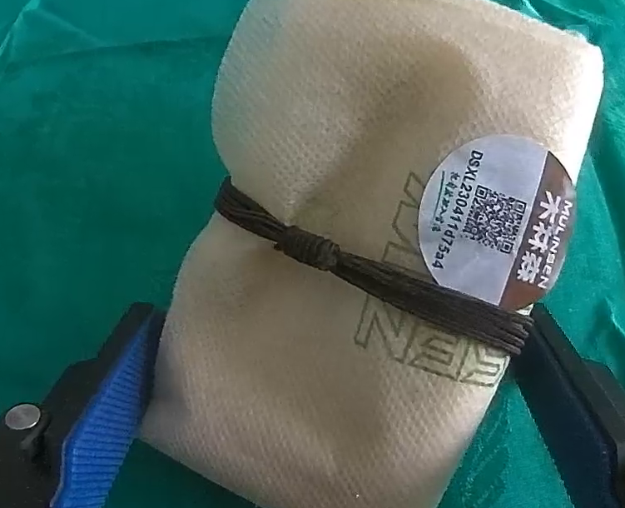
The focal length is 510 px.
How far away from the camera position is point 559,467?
8.1 centimetres

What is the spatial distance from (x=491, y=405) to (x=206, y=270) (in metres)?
0.07

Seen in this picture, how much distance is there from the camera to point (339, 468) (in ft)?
0.29

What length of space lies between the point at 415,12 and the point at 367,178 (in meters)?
0.03

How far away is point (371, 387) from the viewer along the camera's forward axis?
0.09 m

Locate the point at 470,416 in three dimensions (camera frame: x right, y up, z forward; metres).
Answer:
(0.028, -0.030, 0.088)

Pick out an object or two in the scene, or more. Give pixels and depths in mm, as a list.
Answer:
- beige fabric roll [381, 223]: 90 mm

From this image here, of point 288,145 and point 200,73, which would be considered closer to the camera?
point 288,145

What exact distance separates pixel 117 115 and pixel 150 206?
0.04 meters

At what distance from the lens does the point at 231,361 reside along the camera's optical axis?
99 mm

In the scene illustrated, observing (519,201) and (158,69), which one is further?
(158,69)

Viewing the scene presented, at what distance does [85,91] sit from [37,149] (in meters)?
0.03

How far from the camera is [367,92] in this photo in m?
0.09

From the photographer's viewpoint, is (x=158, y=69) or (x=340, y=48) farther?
(x=158, y=69)

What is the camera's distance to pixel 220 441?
0.316ft

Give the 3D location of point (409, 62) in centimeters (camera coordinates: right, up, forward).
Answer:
(1.8, 3.6, 9.0)

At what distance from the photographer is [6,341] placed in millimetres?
130

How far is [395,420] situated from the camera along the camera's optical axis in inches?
3.45
